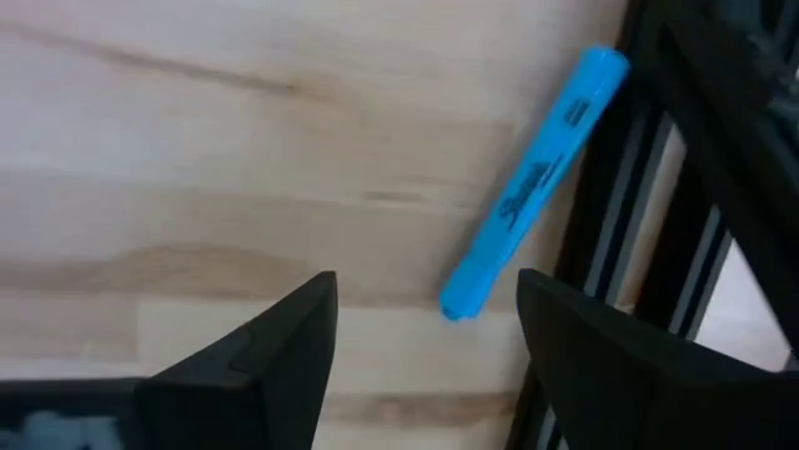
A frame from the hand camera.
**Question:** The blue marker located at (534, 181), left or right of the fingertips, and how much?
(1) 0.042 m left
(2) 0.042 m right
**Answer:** 2

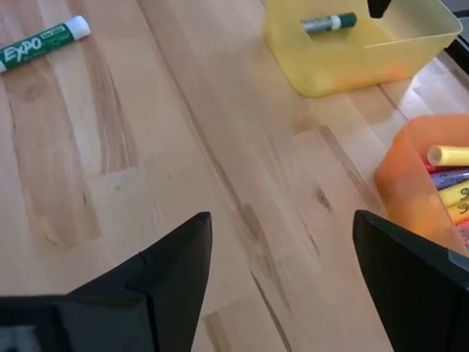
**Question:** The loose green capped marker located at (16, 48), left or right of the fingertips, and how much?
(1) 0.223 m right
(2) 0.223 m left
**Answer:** 2

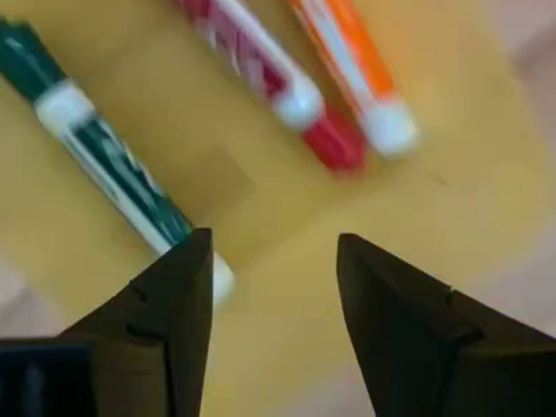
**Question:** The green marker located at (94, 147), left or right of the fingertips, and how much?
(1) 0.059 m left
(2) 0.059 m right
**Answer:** 1

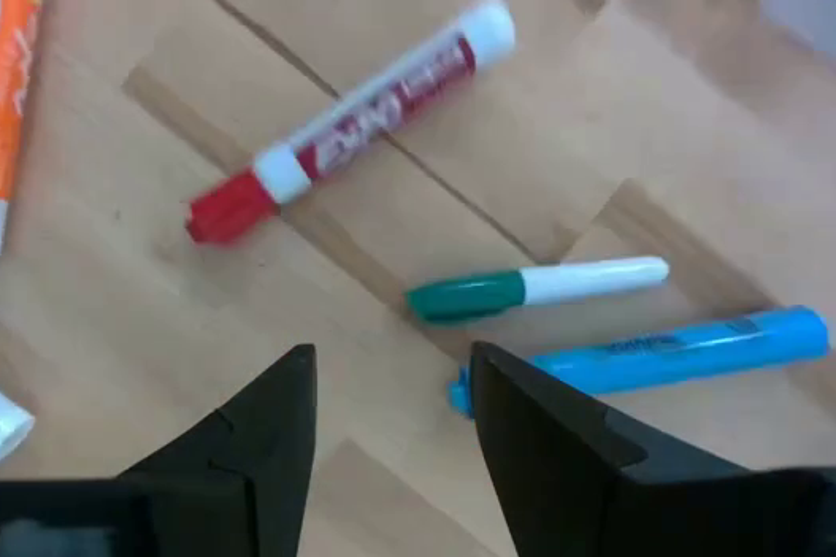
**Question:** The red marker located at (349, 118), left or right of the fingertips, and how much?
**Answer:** 0.012 m left.

